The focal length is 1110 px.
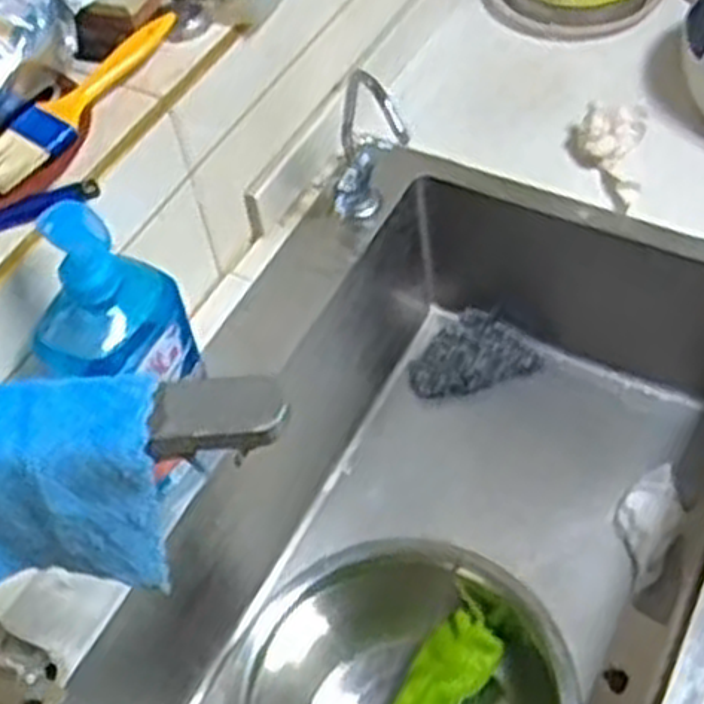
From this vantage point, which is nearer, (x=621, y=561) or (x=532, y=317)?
(x=621, y=561)

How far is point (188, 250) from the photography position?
0.979m

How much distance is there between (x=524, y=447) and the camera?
1091 mm

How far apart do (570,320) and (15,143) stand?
22.31 inches

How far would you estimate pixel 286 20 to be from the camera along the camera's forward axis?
919mm

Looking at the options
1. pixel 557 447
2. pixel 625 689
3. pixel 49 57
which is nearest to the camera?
pixel 49 57

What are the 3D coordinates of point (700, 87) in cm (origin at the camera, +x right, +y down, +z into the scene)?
(32.3, -24.5, 99.6)

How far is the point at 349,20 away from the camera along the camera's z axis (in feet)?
3.465

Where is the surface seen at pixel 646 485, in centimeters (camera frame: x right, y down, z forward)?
(27.6, 12.4, 105.1)

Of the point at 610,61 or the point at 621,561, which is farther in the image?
the point at 610,61

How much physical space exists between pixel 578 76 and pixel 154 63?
0.473 m

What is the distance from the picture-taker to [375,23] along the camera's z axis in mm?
1104

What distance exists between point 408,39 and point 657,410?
45.2 centimetres

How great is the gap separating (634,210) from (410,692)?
453 millimetres

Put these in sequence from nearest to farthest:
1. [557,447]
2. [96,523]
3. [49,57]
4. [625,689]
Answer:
1. [96,523]
2. [49,57]
3. [625,689]
4. [557,447]

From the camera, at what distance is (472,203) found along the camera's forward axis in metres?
1.050

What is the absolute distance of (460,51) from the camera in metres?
1.145

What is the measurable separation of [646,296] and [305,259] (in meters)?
0.319

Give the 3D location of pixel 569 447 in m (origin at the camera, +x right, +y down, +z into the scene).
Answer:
(0.212, 0.091, 1.090)

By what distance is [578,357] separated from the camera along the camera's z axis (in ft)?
3.709

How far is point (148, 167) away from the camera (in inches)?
34.01

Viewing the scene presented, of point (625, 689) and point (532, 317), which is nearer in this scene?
point (625, 689)

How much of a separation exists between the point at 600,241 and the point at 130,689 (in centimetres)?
55.0
